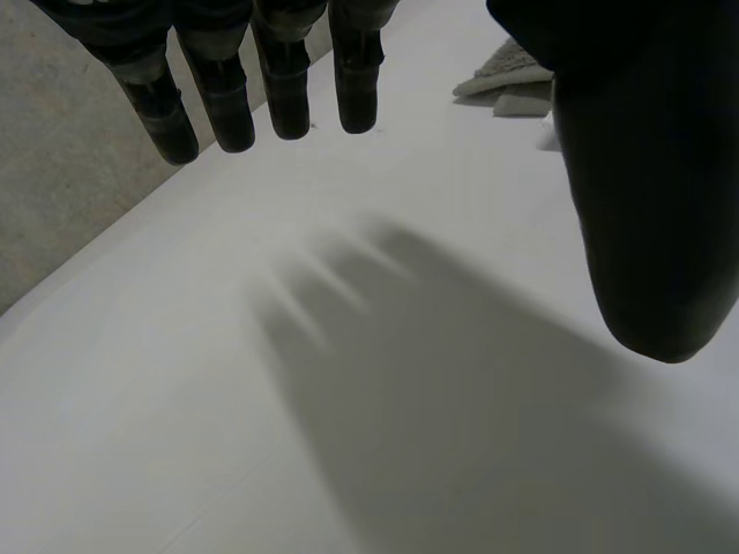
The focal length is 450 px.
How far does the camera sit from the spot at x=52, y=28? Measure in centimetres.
The depth is 50.1 cm.

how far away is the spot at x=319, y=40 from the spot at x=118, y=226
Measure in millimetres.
roughly 372 mm

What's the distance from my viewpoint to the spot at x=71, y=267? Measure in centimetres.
I'd say 54.4 cm.

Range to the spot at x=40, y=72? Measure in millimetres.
Roughly 509 mm from the viewpoint.

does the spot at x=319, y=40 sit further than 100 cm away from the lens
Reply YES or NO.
NO

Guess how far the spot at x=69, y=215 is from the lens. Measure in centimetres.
I'd estimate 57.2 cm.

